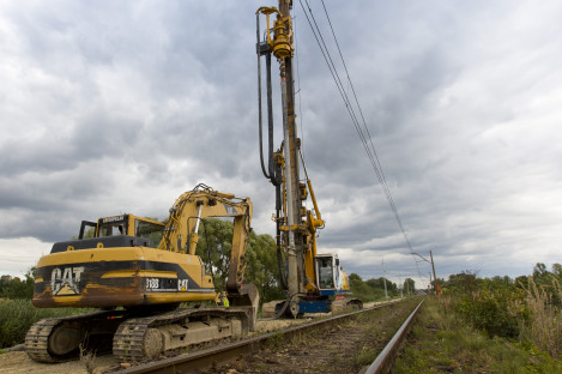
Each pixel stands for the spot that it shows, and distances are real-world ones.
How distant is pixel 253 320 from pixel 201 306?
85.1 inches

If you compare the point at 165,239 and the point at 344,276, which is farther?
the point at 344,276

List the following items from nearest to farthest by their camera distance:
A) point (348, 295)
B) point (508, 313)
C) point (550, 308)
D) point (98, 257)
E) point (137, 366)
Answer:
point (137, 366) < point (98, 257) < point (550, 308) < point (508, 313) < point (348, 295)

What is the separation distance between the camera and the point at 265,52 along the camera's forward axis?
17833 millimetres

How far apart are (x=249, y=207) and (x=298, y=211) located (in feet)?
20.4

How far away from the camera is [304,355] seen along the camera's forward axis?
7.35m

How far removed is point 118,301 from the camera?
255 inches

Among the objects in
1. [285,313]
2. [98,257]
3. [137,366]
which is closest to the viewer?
[137,366]

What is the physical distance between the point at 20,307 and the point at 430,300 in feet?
103

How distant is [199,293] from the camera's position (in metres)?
8.48

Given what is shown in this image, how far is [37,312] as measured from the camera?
36.8ft

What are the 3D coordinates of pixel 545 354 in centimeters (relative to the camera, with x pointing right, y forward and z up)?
(344, 619, -222)

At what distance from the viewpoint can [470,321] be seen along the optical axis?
43.6 feet

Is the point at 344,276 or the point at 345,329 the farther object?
the point at 344,276

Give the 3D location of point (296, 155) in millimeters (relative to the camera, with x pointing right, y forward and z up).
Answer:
(526, 17172, 1237)

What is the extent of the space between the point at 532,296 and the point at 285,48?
1248 centimetres

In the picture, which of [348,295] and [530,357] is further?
[348,295]

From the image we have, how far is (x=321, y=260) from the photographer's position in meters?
26.2

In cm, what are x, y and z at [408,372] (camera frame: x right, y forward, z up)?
(156, 568, -234)

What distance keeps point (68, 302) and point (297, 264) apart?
1085cm

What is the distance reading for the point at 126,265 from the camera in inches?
259

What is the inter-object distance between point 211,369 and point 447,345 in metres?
5.04

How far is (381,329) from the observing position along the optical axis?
11237 millimetres
